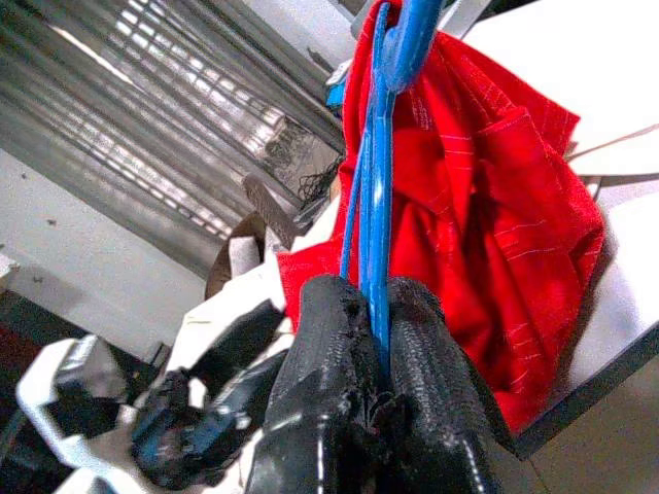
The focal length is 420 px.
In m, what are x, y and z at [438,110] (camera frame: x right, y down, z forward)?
(0.054, -0.068, 0.209)

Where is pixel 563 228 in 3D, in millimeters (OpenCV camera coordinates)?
(131, -9, 230)

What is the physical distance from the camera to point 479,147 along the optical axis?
22.0 centimetres

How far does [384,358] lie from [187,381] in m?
0.22

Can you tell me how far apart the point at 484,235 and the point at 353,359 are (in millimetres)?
182

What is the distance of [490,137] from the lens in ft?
0.71

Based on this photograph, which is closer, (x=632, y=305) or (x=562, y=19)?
(x=632, y=305)

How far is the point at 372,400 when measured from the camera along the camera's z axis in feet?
0.20

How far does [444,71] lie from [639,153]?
166 millimetres

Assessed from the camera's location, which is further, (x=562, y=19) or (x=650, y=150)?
(x=562, y=19)

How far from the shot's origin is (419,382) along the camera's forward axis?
0.203 ft

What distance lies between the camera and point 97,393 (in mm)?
217

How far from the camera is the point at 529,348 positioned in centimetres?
22.2

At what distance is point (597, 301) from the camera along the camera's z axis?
239 mm

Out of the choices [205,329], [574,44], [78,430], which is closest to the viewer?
[78,430]

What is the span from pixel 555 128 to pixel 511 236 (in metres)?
0.11

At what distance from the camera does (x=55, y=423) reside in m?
0.21

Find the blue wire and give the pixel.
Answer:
(376,185)
